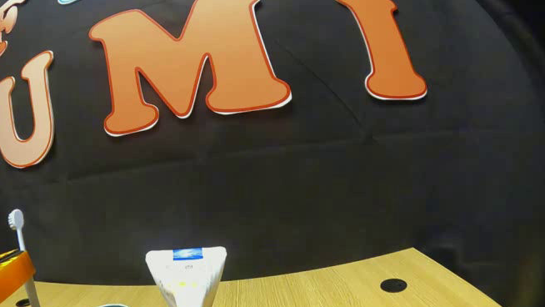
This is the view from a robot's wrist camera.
Q: Depth order question: does the toothpaste located at x=186, y=284 come after the point at x=153, y=298 going away from the camera? Yes or no?
A: No
Q: Can you estimate how far the point at x=361, y=85 is from the toothpaste located at x=186, y=284?
A: Around 18.5 inches
Q: Along the viewing direction, how far away is the point at x=250, y=184?
A: Around 18.8 inches
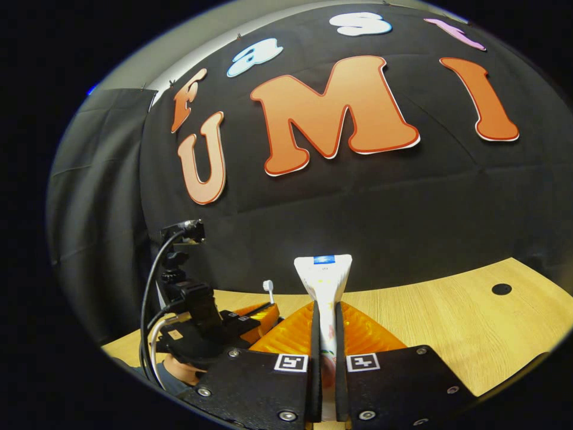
Q: Depth order question: does the point at x=265, y=211 come after the toothpaste located at x=324, y=286 going away from the camera? Yes or no?
A: Yes
Q: Can you estimate how far the toothpaste located at x=324, y=286 is from the point at x=374, y=345?
A: Around 2.7 inches
Q: Along the viewing direction, how far away is the point at x=374, y=345?
A: Around 2.7 inches
